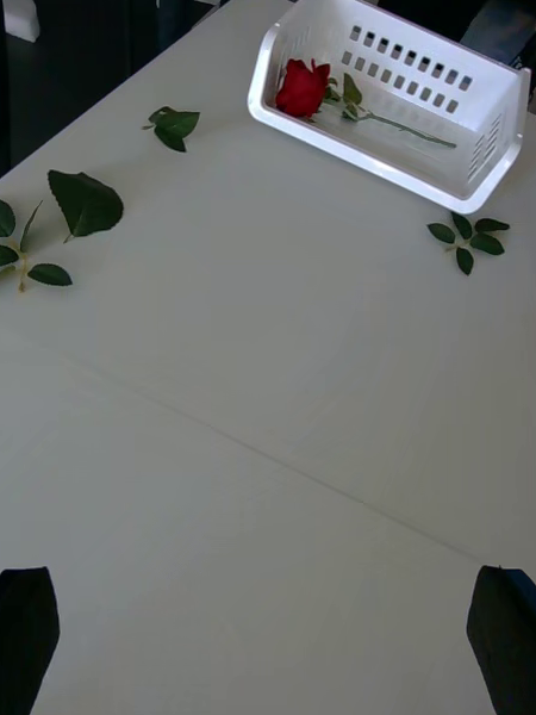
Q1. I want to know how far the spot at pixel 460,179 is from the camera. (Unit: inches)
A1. about 28.6 inches

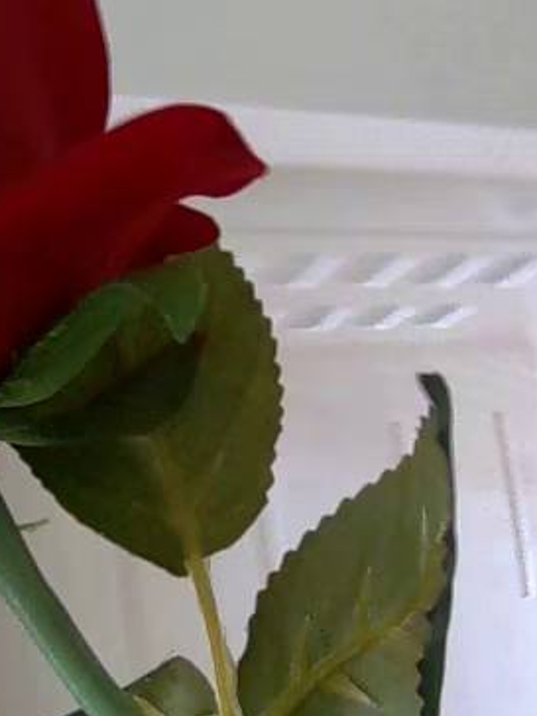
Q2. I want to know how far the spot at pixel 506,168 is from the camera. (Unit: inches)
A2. about 7.7 inches

